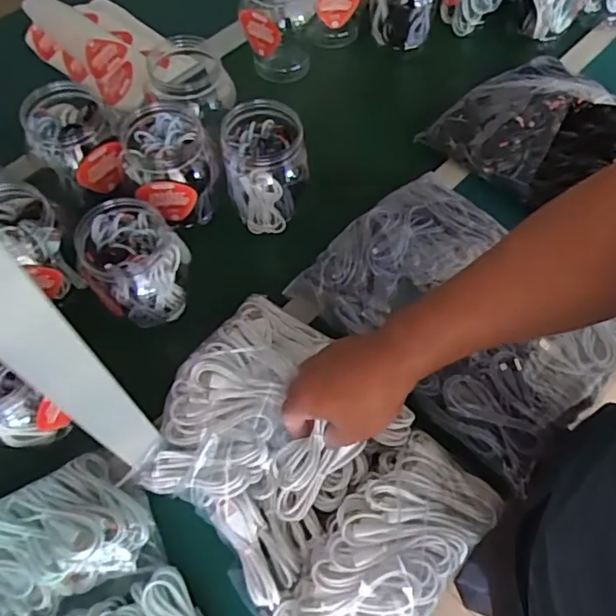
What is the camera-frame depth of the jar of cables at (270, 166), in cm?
70.8
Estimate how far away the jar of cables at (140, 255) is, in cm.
63.3
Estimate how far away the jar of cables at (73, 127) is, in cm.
70.4
